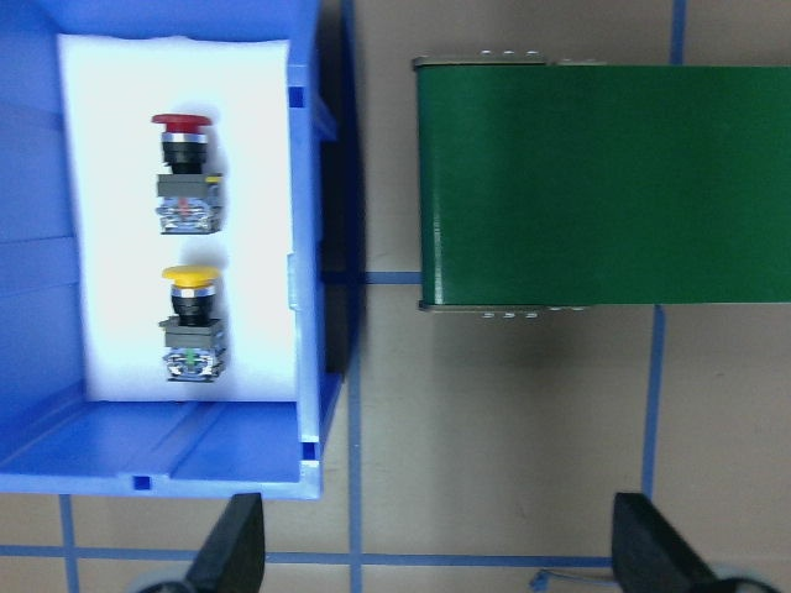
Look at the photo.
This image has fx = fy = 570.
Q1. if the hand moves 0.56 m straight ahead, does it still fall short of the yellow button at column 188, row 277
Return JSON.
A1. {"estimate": false}

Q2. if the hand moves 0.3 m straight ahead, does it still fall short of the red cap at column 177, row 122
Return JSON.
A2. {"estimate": false}

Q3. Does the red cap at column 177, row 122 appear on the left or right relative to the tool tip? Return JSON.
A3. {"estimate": "left"}

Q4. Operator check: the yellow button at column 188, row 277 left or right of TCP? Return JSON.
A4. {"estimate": "left"}

